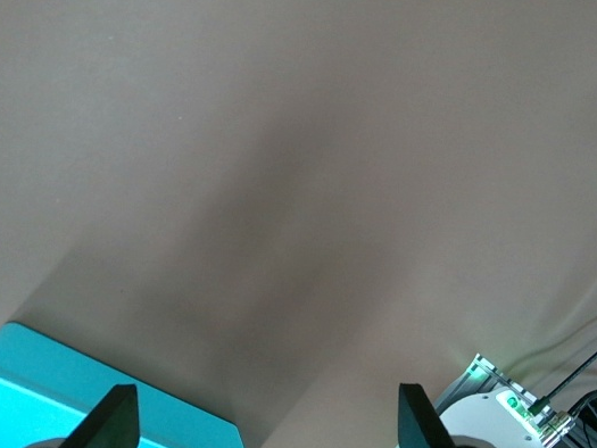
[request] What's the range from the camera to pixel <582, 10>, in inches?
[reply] 21.3 inches.
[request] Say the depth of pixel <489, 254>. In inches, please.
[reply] 23.8 inches.
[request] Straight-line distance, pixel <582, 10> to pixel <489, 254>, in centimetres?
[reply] 32.3 centimetres.
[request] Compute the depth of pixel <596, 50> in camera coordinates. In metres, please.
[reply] 0.561 metres.
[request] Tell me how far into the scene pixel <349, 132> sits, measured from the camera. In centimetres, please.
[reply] 50.2 centimetres.
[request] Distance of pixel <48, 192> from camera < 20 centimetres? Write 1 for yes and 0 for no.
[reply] 0
